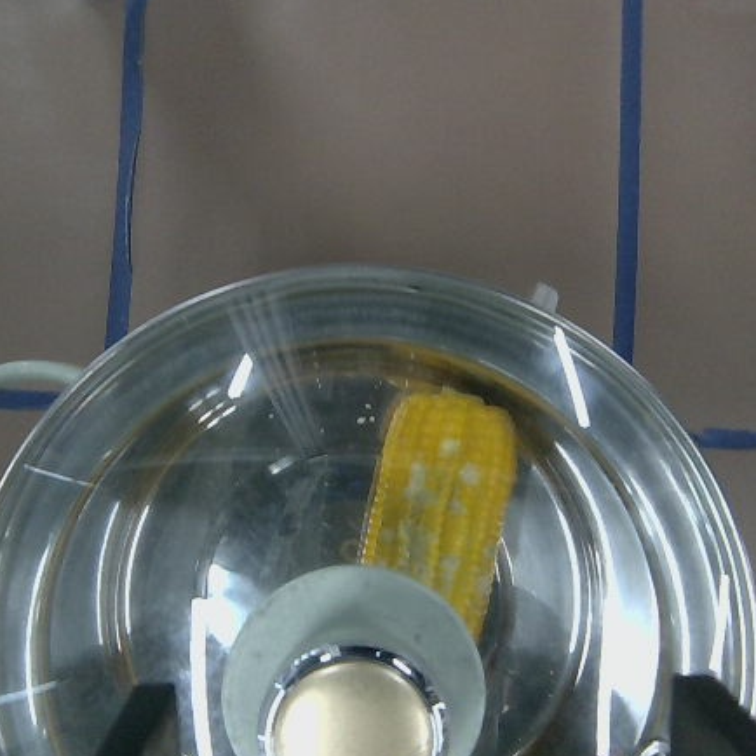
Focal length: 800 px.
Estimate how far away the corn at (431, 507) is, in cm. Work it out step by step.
Real span ≈ 4.9 cm
Endpoints: (373, 495), (503, 523)
Apparent span = √((503 - 373)² + (523 - 495)²) = 133 px
Depth = focal length × real span / apparent span = 800 × 4.9 / 133 = 29.5 cm
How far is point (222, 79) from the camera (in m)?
0.385
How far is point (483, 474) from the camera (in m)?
0.287
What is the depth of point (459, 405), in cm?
29.2
